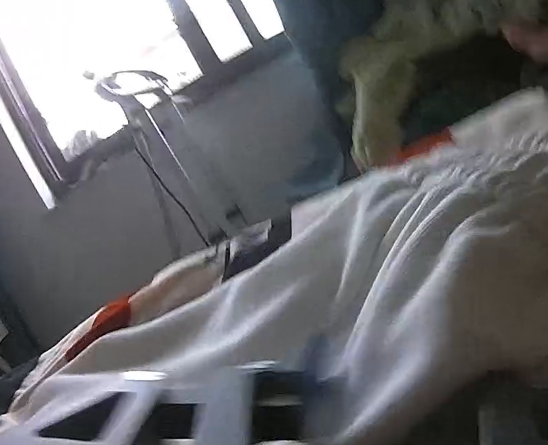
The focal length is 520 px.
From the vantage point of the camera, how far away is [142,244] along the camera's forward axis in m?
1.78

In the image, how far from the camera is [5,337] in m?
1.78

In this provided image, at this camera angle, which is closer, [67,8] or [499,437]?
[499,437]

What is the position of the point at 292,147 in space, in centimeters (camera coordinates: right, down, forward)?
(5.7, -23.8, 165.1)

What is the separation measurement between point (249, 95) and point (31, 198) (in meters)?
0.90

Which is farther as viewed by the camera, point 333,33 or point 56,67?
point 56,67

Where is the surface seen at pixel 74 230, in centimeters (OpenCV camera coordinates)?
(-73.8, 3.0, 180.7)

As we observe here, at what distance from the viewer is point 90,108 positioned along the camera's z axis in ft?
6.05

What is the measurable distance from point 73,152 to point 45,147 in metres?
0.12

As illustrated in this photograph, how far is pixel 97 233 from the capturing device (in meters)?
1.80

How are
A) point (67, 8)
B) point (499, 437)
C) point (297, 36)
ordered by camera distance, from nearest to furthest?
point (499, 437) < point (297, 36) < point (67, 8)

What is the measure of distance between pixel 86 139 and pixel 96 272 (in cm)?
49.2

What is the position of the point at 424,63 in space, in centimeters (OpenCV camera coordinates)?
(36.2, -39.6, 119.5)

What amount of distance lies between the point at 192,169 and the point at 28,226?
0.71m

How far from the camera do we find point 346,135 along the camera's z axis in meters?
1.45

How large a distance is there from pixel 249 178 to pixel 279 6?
1.823ft

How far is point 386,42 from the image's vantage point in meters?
1.34

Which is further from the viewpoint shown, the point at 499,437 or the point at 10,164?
the point at 10,164

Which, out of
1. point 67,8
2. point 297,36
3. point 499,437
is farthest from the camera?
point 67,8

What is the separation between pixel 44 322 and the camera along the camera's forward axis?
1869 millimetres

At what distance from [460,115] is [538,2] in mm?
348

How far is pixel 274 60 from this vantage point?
1.67 metres

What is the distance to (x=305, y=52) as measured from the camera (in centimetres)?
149.4
